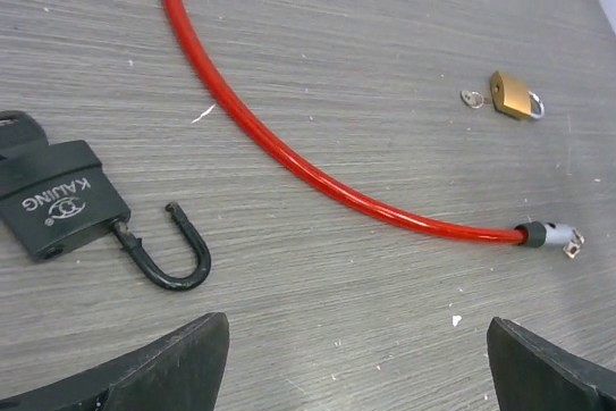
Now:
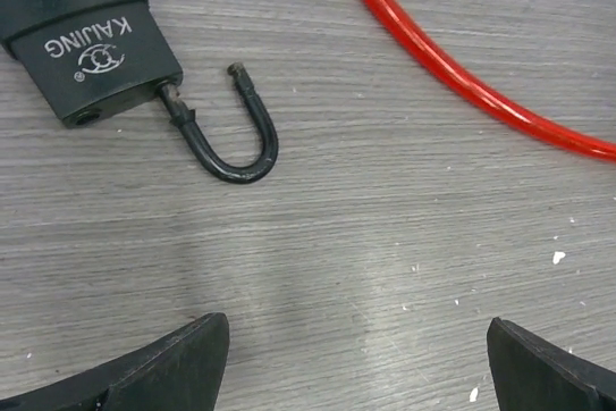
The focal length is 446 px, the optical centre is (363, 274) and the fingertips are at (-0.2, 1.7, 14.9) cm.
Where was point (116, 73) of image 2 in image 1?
[78, 216]
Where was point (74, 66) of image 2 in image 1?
[45, 215]
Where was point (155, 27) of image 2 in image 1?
[108, 183]
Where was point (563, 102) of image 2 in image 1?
[432, 204]
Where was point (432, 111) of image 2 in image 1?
[331, 221]
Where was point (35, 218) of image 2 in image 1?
[4, 339]
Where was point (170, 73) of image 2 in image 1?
[121, 213]
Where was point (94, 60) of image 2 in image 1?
[61, 209]
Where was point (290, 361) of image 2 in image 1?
out of view
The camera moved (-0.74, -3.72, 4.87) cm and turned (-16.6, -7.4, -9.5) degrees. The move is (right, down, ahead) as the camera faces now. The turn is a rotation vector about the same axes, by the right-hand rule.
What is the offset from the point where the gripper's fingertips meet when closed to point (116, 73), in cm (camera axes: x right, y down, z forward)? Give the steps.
Match in image 1: (78, 216)
Lens distortion: small
Without the rotation = (78, 216) rotated by (16.6, 7.4, 9.5) degrees = (155, 41)
Shift in x = 155 - 116 = 39 px
Pixels from centre = 155 - 363 = -208 px
Depth = (focal length * move right - pixels from centre * move ahead) / shift = (446 * (-0.74) - (-208) * 4.87) / 39 = (-330.04 - (-1012.96)) / 39 = 682.92 / 39 = 17.5 cm
Right of the camera ~ -9.9 cm
Down from the camera ~ -8.0 cm
Offset = (right, down, depth) - fingertips = (-9.9, -8.0, 17.5) - (-0.2, 1.7, 14.9) = (-9.7, -9.7, 2.6) cm
Would the fingertips close on that exact spot? no
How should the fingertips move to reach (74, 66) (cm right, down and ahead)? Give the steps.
Match in image 1: (45, 215)
Lens distortion: small
Without the rotation = (45, 215) rotated by (16.6, 7.4, 9.5) degrees = (124, 35)
Shift in x = 124 - 74 = 50 px
Pixels from centre = 124 - 363 = -239 px
Depth = (focal length * move right - pixels from centre * move ahead) / shift = (446 * (-0.74) - (-239) * 4.87) / 50 = (-330.04 - (-1163.93)) / 50 = 833.89 / 50 = 16.7 cm
Right of the camera ~ -11.0 cm
Down from the camera ~ -7.9 cm
Offset = (right, down, depth) - fingertips = (-11.0, -7.9, 16.7) - (-0.2, 1.7, 14.9) = (-10.8, -9.6, 1.8) cm
Would the fingertips close on that exact spot? no
